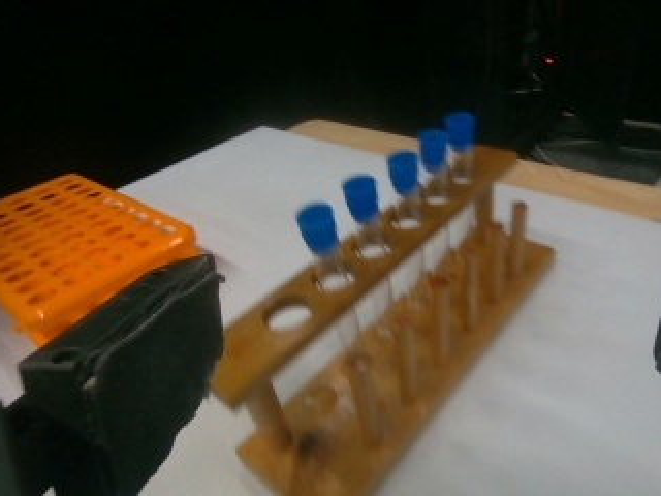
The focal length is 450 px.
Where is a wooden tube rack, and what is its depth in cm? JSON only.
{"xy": [323, 447], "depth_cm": 22.2}
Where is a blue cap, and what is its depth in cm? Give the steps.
Pixel: (315, 218)
Opposite edges: (312, 203), (322, 252)
Apparent span = √((322 − 312)² + (252 − 203)²) = 50 px
Physical span ≈ 2.2 cm
Depth = focal length × physical span / apparent span = 450 × 2.2 / 50 = 19.8 cm
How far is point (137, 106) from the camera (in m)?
1.08
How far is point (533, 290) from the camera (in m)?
0.32
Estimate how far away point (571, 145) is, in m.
1.95
